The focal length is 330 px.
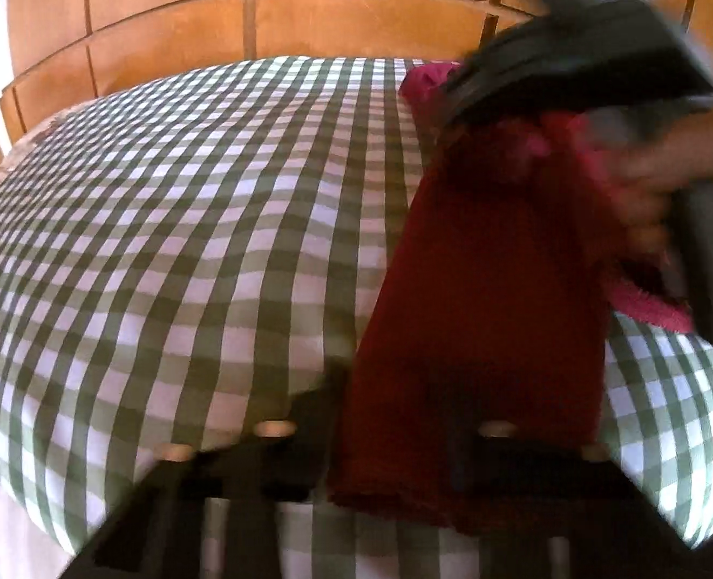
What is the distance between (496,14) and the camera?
356 millimetres

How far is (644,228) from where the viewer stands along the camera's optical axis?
0.092m

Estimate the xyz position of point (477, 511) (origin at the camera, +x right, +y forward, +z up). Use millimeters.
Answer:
(26, 60, -51)

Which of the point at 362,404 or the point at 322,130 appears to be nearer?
the point at 362,404

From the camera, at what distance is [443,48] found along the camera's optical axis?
419 millimetres

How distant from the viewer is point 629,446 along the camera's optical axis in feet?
0.298

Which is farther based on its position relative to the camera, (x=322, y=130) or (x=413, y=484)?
(x=322, y=130)

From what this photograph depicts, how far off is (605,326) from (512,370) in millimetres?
58

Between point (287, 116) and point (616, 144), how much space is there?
0.255m

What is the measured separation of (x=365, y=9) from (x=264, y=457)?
56.1cm

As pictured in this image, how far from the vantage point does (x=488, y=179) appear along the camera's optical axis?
18.2cm

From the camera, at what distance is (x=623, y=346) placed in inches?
4.84

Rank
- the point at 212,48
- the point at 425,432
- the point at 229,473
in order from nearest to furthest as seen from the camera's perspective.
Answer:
the point at 229,473
the point at 425,432
the point at 212,48

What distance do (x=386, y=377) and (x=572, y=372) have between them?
7.1 cm

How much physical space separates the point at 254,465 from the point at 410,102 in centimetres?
32.3

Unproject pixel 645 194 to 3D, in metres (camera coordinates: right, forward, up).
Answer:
(0.107, 0.086, 0.036)

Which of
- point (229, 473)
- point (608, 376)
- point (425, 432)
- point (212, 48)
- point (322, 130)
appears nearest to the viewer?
point (229, 473)

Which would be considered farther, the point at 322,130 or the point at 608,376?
the point at 322,130

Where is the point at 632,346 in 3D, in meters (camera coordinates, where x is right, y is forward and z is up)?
(0.137, 0.122, -0.029)

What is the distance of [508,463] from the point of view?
2.52 inches

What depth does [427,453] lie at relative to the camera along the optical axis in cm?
8.2

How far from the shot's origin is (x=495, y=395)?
0.326 ft

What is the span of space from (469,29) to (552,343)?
1.724ft
